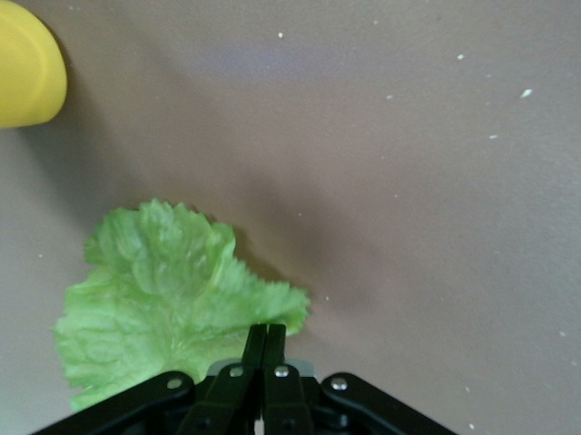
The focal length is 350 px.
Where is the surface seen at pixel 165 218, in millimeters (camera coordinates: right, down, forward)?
(-56, 0, 154)

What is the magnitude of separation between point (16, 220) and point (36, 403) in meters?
0.146

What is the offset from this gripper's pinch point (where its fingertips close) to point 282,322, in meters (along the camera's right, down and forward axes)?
(0.006, -0.014, -0.007)

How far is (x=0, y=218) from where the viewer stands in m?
0.188

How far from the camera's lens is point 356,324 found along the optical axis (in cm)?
15.5

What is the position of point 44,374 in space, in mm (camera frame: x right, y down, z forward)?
(-165, 103, 230)

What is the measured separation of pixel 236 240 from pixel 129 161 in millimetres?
59

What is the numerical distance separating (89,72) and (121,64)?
1.6 cm

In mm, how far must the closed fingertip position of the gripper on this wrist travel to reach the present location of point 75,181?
121

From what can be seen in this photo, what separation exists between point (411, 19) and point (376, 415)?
11.9 centimetres

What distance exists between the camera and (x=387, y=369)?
0.526 feet

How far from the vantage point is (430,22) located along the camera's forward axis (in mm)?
109

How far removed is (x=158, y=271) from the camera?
15.3 cm

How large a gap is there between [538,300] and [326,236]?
0.084 meters

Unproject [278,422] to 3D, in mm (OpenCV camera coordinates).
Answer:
(-4, 51, 87)

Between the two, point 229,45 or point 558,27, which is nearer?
point 558,27

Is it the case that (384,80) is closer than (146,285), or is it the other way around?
(384,80)

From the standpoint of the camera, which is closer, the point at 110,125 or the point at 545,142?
the point at 545,142

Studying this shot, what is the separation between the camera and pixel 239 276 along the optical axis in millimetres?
155

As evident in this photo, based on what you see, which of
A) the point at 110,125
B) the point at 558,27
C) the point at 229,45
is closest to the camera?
the point at 558,27

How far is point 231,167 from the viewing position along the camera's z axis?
0.469 ft

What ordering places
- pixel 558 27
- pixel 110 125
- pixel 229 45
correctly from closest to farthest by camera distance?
pixel 558 27, pixel 229 45, pixel 110 125

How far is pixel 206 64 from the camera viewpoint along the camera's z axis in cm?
13.1

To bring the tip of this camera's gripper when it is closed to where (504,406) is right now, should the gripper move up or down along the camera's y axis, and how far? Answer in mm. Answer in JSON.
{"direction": "down", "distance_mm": 23}

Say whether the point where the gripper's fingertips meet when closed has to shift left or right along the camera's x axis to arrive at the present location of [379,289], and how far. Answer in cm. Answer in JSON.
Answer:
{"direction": "right", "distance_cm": 4.7}

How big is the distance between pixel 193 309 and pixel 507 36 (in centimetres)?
15.2

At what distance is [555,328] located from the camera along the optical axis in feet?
0.441
